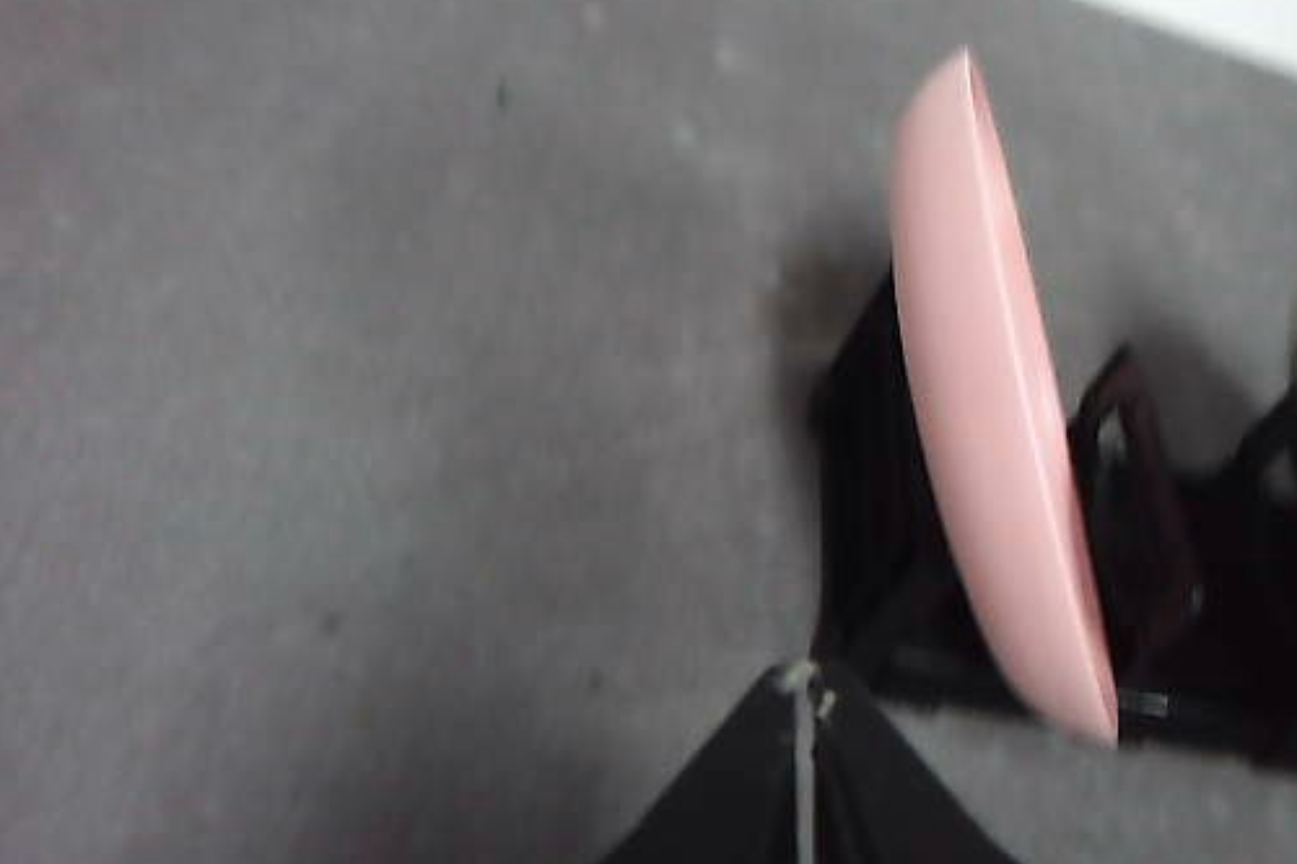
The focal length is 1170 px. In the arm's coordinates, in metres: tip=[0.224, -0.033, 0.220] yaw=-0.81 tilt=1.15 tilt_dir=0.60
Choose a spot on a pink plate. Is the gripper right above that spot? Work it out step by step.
Pink plate: at (974, 328)
Spot straight below the gripper: below the image
Gap right in the image ≈ 0.056 m
Gap up in the image ≈ 0.130 m
Image right, in the arm's axes = (cos(yaw), sin(yaw)) = (cos(-0.81), sin(-0.81)) = (0.689, -0.724)
Image up, in the arm's axes = (-sin(yaw), cos(yaw)) = (0.724, 0.689)
Move = gap right × image right + gap up × image up = 0.056 × (0.689, -0.724) + 0.130 × (0.724, 0.689) = (0.133, 0.049) m
New position = tip + move = (0.224, -0.033) + (0.133, 0.049) = (0.357, 0.016) m
Distance to move = √(0.133² + 0.049²) = 0.142 m
Lined up (within 0.02 m)? 0.142 ≥ 0.02, so no
